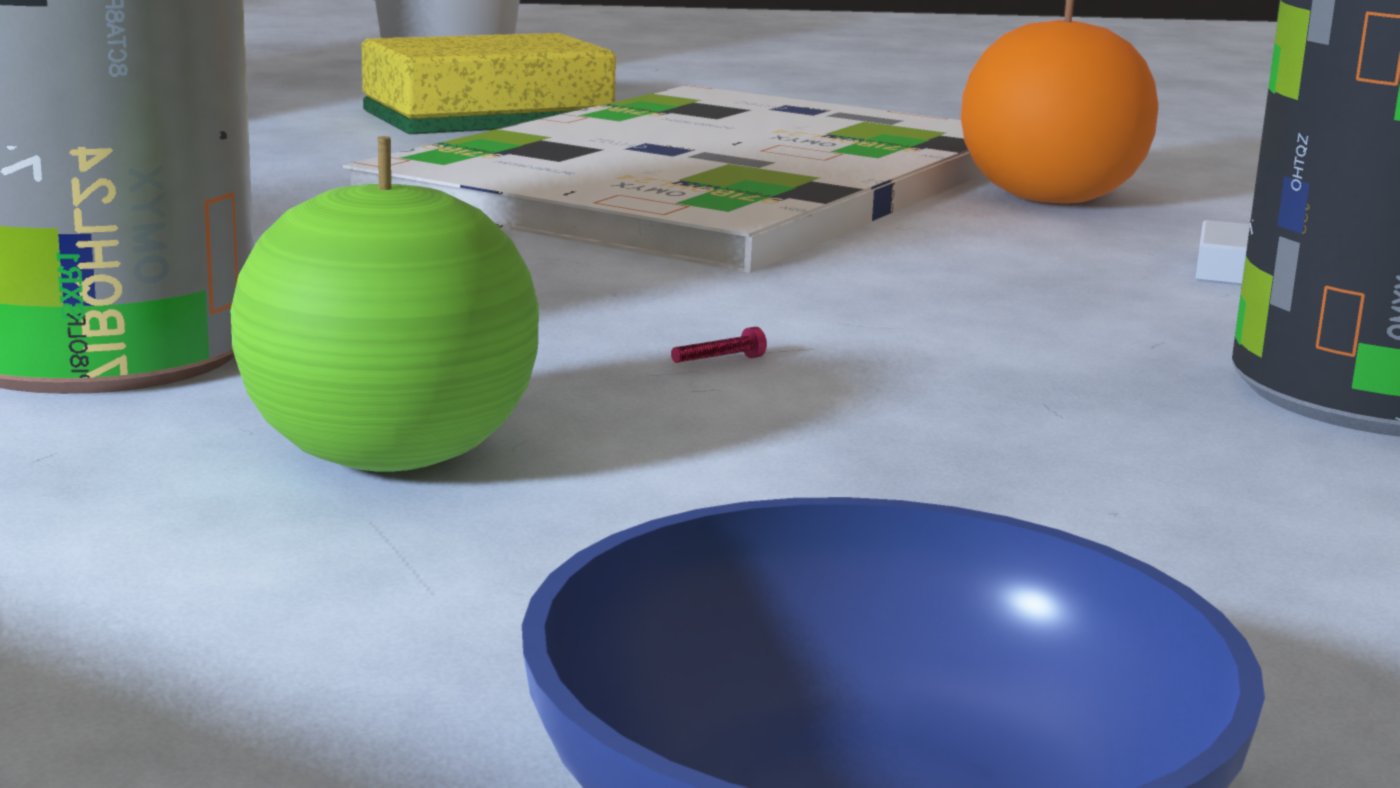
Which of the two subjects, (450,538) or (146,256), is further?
(146,256)

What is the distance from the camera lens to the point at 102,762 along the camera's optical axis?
25.8cm

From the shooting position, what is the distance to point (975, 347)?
467 mm

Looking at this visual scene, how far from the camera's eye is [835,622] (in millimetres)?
282

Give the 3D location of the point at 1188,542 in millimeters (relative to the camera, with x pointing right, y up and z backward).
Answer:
(93, -28, -349)

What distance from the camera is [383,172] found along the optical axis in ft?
1.17

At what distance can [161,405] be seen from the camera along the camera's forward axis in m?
0.40

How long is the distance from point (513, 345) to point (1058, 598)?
4.99 inches

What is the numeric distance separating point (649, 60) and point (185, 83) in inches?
21.35

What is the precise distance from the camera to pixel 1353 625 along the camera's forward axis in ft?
1.04

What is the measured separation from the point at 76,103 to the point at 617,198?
208mm

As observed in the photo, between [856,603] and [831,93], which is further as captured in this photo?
[831,93]

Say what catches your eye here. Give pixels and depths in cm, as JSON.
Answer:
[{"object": "sponge", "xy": [482, 80], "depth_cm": 71.6}]

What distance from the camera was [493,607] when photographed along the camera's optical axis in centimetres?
31.1

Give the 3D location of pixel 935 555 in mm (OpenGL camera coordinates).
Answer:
(36, -25, -283)

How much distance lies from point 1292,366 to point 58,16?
280mm

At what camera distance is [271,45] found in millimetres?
922

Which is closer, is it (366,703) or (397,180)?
(366,703)
